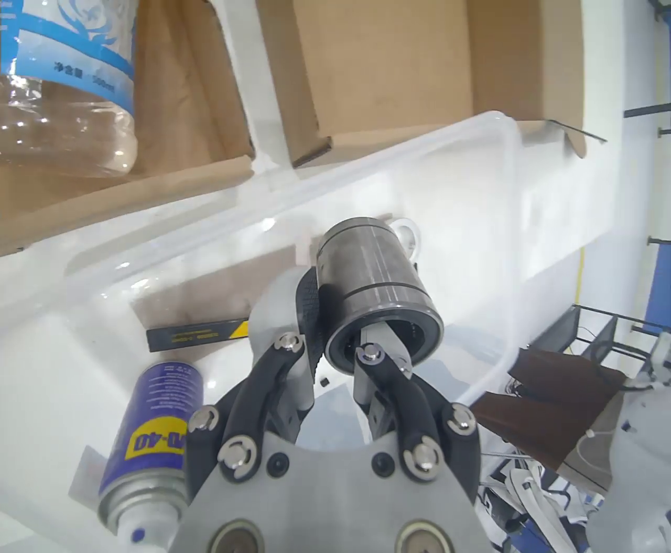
[INFO] the black-and-yellow bar at (x=196, y=332) distance from the spot at (x=243, y=346) (centimeters): 4.0
[INFO] depth order the black-and-yellow bar at (x=196, y=332) vs the blue spray can at (x=158, y=434) - farther: black-and-yellow bar
[INFO] the dark steel cylindrical bearing at (x=374, y=294) → the spot at (x=548, y=466) length (centimeters): 105.5
[INFO] the dark steel cylindrical bearing at (x=374, y=294) depth estimate (centimeters): 10.9
[INFO] distance from the blue spray can at (x=158, y=434) to the spot at (x=477, y=463) (centimeters): 13.8
[INFO] the spot at (x=548, y=466) depth (centimeters): 71.4
[INFO] measured distance the spot at (x=80, y=262) to the spot at (x=365, y=534) (centimeters): 19.5
[INFO] viewer distance to the spot at (x=450, y=166) (centimeters): 25.2
